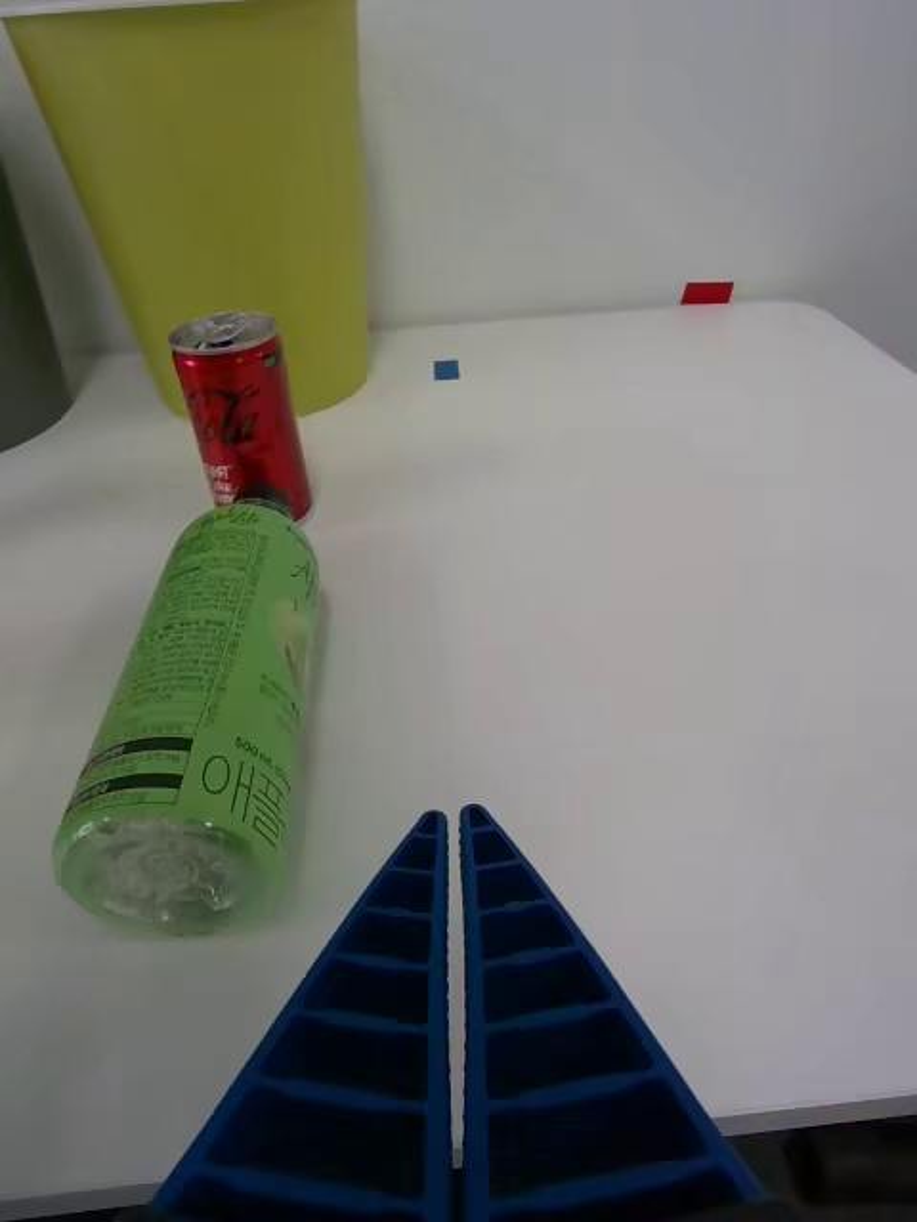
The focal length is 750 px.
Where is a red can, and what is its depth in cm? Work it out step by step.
Position in the image: (237, 392)
Opposite edges: (195, 430), (291, 410)
Size in the image = √((291 - 195)² + (430 - 410)²) = 98 px
Real size ≈ 4.7 cm
Distance from the camera = focal length · real size / size in the image = 750 · 4.7 / 98 = 36.0 cm
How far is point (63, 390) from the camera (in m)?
0.55
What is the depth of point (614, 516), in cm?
40.6
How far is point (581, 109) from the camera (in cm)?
56.1
